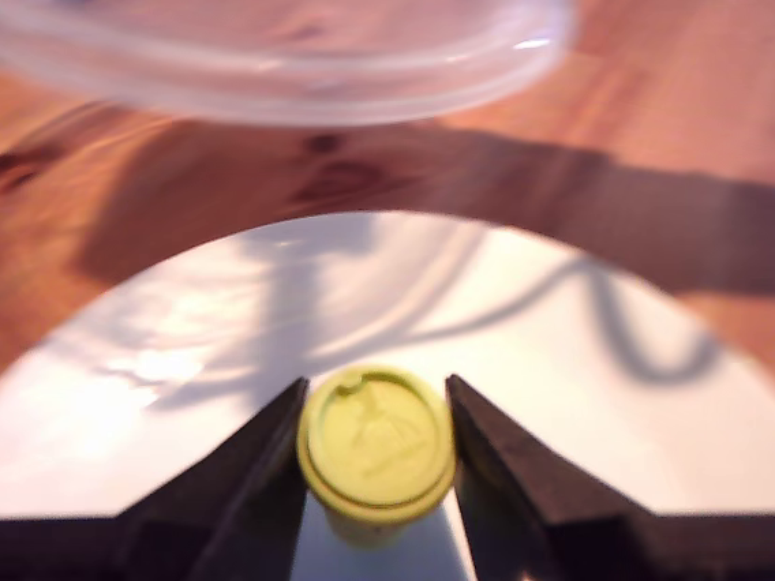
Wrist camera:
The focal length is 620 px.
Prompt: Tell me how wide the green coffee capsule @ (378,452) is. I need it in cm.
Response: 2.8 centimeters

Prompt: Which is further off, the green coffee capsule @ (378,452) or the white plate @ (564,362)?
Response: the white plate

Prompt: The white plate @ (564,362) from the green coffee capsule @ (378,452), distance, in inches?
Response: 3.2 inches

